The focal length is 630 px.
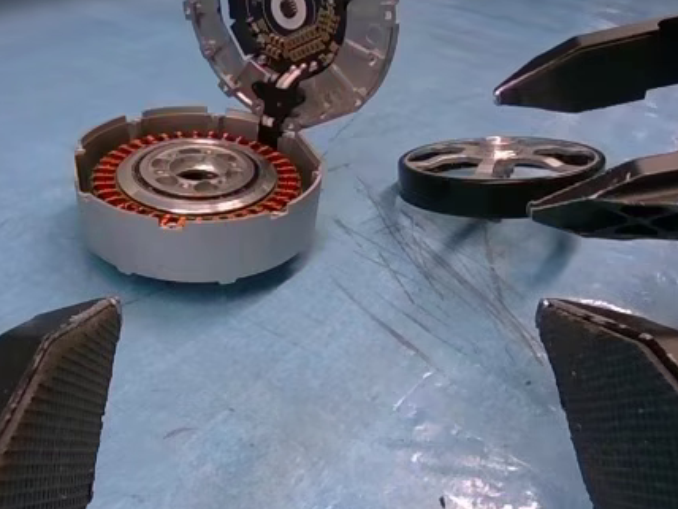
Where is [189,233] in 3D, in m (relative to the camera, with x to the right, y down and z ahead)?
(-0.049, -0.007, 0.201)

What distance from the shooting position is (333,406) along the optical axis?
18.5cm

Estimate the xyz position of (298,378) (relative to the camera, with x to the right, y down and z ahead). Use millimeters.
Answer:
(-13, 38, 192)

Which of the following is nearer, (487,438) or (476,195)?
(487,438)

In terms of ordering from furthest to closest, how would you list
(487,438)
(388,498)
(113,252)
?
1. (113,252)
2. (487,438)
3. (388,498)

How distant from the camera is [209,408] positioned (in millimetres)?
178

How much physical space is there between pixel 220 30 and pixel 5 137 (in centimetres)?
13.4

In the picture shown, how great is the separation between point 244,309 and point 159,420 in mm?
55

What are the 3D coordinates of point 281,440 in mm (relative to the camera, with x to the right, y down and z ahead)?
(-16, 52, 172)

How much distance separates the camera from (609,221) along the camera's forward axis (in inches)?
7.49

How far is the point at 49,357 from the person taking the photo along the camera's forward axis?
74 mm

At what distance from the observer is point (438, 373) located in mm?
202

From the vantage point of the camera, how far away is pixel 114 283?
21.9 cm

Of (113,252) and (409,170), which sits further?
(409,170)

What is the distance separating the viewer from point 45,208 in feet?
0.83

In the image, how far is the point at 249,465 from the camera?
16.4 cm

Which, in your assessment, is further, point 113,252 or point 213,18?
point 213,18

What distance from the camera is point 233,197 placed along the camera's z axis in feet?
0.74

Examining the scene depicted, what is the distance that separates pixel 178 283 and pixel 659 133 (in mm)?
323

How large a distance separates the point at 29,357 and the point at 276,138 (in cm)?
19.6

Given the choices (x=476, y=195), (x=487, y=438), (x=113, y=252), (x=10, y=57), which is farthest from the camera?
(x=10, y=57)

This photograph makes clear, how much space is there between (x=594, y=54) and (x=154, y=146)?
165mm

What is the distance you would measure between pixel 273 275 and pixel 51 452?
16.3cm
